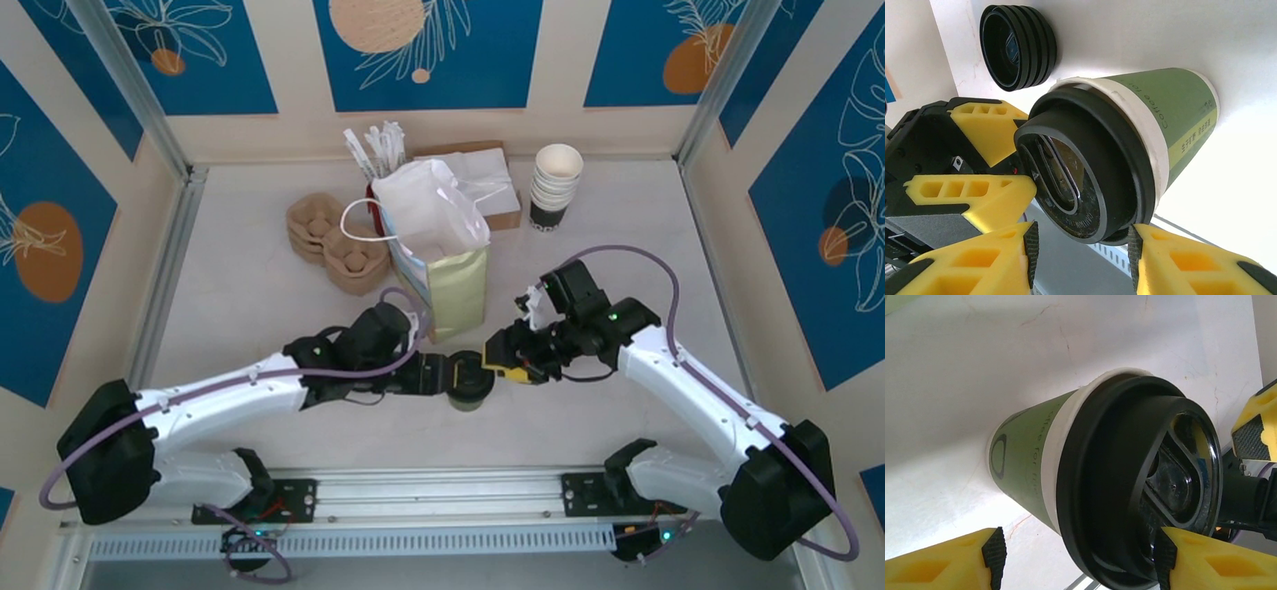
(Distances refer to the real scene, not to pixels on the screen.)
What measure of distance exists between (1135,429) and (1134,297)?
9.66 inches

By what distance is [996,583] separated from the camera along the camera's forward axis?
8.5cm

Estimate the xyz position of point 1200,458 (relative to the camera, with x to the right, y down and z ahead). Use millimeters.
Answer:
(53, 7, 119)

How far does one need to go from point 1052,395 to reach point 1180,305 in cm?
23.3

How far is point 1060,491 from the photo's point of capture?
3.62 inches

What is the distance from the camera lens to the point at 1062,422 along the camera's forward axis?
99 mm

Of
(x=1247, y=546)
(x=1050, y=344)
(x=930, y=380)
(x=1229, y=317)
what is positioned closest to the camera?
(x=930, y=380)

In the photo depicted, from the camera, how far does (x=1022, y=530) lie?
0.203 meters

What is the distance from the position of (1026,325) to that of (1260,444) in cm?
17.3

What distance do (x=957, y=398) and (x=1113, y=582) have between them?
5.63 inches

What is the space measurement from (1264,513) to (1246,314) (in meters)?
0.351

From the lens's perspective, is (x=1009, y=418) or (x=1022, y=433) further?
(x=1009, y=418)

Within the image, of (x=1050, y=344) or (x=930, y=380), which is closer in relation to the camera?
(x=930, y=380)

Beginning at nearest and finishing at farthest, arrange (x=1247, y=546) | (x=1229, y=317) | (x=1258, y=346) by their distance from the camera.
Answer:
(x=1229, y=317) < (x=1247, y=546) < (x=1258, y=346)

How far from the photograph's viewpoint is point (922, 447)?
0.525 ft

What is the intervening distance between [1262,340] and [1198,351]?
27.5cm

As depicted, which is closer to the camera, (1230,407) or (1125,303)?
(1125,303)

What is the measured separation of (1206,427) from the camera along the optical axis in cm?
11.4

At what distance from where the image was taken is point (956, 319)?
0.171 metres

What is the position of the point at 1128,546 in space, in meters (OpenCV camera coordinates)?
(0.015, 0.033, 0.084)

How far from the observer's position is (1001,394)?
19.2 cm

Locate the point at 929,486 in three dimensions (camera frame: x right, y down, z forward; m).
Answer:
(-0.094, 0.027, 0.163)

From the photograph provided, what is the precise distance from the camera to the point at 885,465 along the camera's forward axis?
14.8 centimetres
